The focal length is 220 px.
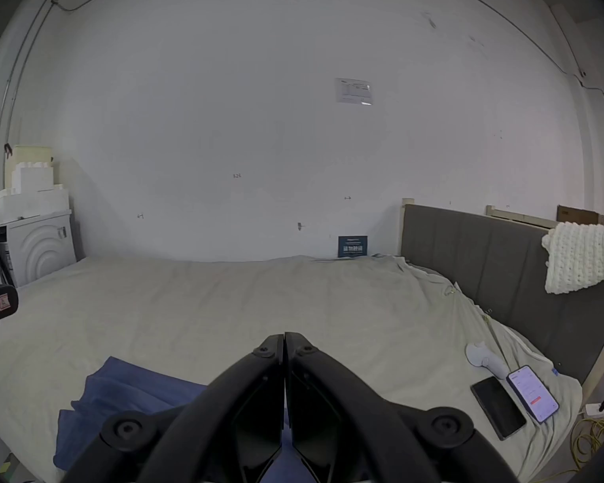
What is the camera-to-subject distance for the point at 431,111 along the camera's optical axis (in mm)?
1144

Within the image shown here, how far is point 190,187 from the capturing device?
3.744ft

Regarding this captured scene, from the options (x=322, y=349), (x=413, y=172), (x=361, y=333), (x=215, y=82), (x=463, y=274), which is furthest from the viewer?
(x=413, y=172)

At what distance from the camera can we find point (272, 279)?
921mm

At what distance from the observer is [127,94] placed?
94.9cm

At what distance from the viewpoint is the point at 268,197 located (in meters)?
1.194

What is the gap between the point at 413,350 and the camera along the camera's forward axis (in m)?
0.460

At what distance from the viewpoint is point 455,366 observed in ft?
1.260

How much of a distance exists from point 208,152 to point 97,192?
0.884m

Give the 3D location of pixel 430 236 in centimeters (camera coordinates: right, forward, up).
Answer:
(57.8, 90.6, 2.1)

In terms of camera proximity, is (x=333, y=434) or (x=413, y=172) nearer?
(x=333, y=434)

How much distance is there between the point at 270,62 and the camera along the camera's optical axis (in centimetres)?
101.8

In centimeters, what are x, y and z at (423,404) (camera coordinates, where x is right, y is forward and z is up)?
(23.7, 31.4, -30.9)

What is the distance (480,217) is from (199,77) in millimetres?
1539

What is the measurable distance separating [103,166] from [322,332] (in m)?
1.619

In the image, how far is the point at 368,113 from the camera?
1.133m

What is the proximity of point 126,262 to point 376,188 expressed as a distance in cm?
150.9

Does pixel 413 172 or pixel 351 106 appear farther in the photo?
pixel 413 172

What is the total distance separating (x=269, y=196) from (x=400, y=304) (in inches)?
33.35

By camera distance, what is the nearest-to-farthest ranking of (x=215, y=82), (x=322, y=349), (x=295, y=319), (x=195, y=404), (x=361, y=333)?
(x=195, y=404) → (x=322, y=349) → (x=361, y=333) → (x=295, y=319) → (x=215, y=82)

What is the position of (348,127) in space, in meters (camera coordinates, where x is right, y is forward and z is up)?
(0.267, 1.145, 0.634)

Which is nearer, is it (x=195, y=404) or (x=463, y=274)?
(x=195, y=404)

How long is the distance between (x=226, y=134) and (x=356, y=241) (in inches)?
37.67
